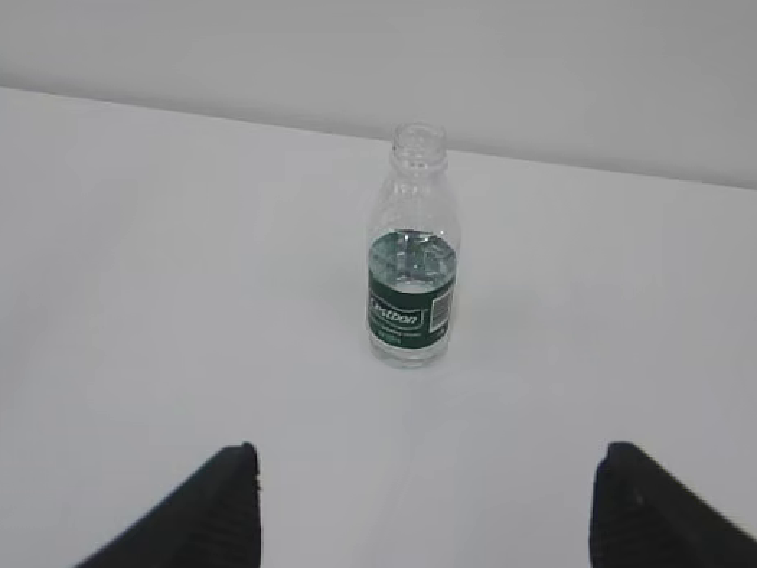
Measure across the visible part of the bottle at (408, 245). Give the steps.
Physical size ≈ 5.6 cm
Edge pixels: (368, 245), (459, 245)
Size in pixels = 459 - 368 = 91 px
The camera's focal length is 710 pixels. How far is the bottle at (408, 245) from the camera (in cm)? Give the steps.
Distance from the camera = focal length · physical size / size in pixels = 710 · 5.6 / 91 = 43.7 cm
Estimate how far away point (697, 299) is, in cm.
55.8
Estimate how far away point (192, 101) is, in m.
0.718
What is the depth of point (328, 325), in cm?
51.6
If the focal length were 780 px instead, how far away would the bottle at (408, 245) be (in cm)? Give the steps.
Distance from the camera = focal length · physical size / size in pixels = 780 · 5.6 / 91 = 48.0 cm
